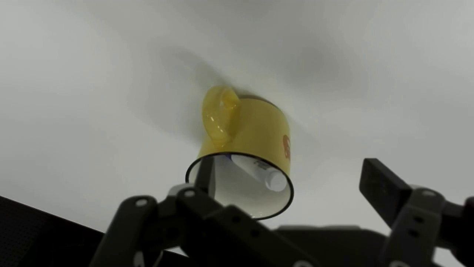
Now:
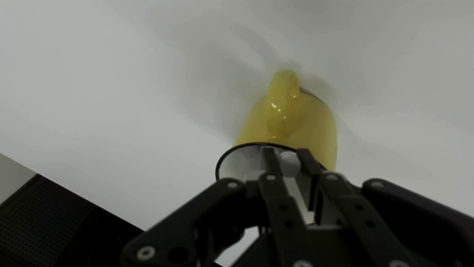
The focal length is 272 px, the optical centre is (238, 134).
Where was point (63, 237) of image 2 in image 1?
[18, 251]
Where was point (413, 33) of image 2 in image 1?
[319, 47]
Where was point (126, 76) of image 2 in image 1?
[68, 89]
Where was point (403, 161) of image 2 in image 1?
[327, 150]
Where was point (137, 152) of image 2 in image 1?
[89, 160]
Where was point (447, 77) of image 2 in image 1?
[350, 81]
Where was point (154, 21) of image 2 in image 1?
[92, 37]
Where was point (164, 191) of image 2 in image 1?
[121, 194]
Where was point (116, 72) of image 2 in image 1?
[57, 85]
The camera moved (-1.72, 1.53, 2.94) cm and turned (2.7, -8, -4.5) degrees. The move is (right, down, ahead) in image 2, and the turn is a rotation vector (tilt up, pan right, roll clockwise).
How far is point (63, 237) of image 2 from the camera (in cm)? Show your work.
Same point in image 1: (18, 251)
Lens distortion: small
Without the rotation = (18, 251) rotated by (-2.7, 8, 4.5) degrees = (63, 239)
Parallax in y = 239 - 237 = 2 px, too small to triangulate
Depth ~ 70.5 cm
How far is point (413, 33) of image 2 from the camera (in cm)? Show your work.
Same point in image 1: (319, 47)
Lens distortion: small
Without the rotation = (319, 47) rotated by (-2.7, 8, 4.5) degrees = (367, 65)
Parallax in x = 367 - 413 = -46 px
Pixels from centre = 367 - 238 = 129 px
Depth = (focal length * move right - pixels from centre * move ahead) / parallax = (272 * (-1.72) - 129 * 2.94) / (-46) = (-467.84 - 379.26) / (-46) = -847.1 / (-46) = 18.4 cm
